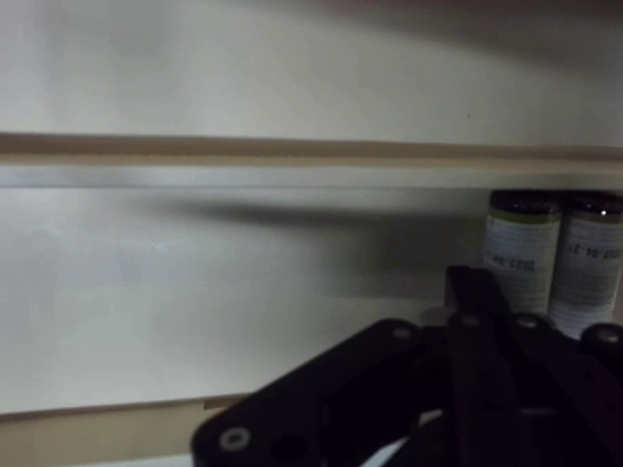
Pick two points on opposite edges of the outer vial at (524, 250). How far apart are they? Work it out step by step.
Physical span ≈ 2.2 cm
Endpoints: (485, 246), (554, 254)
Span in pixels = sqrt((554 - 485)^2 + (254 - 246)^2) = 69 px
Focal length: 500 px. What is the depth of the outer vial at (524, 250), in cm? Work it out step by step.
Distance from the camera = focal length * physical span / span in pixels = 500 * 2.2 / 69 = 15.9 cm
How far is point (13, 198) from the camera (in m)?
0.141
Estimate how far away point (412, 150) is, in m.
0.162
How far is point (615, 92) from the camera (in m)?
0.171
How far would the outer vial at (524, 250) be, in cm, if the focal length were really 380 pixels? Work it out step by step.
Distance from the camera = focal length * physical span / span in pixels = 380 * 2.2 / 69 = 12.1 cm
